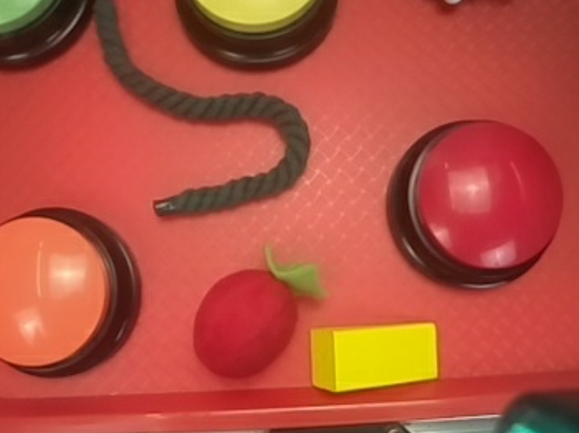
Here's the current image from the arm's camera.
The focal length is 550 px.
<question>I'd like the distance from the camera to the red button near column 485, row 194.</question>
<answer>That's 25.5 cm.</answer>
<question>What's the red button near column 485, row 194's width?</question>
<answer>roughly 7.6 cm</answer>
